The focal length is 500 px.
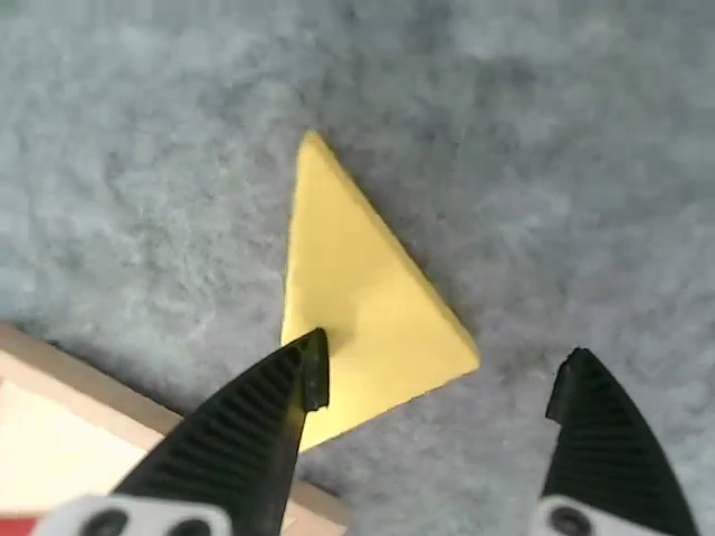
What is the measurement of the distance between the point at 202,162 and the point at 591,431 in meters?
0.095

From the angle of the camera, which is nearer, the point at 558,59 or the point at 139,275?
the point at 558,59

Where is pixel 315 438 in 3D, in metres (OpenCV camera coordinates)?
(-0.016, 0.050, 0.149)

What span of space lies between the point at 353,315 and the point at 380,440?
0.168 feet

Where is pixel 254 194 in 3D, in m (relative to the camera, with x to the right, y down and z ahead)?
(-0.026, -0.017, 0.113)

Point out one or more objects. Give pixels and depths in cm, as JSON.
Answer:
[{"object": "yellow triangle", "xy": [359, 297], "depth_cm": 12.2}]

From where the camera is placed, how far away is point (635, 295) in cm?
12.3

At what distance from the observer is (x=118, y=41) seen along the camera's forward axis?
98 mm

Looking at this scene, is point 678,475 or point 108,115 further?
point 678,475

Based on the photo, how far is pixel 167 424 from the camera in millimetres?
146

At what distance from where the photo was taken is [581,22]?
92 mm

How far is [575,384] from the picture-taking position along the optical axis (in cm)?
10.5

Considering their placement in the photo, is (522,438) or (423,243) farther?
(522,438)

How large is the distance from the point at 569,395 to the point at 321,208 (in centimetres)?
6.5

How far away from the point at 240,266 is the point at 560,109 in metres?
0.080

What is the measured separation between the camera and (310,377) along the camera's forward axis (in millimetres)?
113

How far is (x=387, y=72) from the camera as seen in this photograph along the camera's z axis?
98 millimetres

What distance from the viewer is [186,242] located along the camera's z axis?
12.1cm
